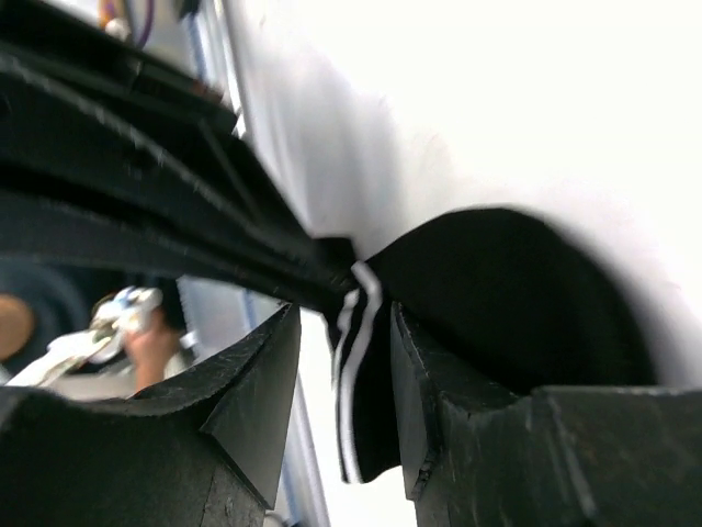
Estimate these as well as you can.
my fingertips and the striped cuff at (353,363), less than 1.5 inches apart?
Yes
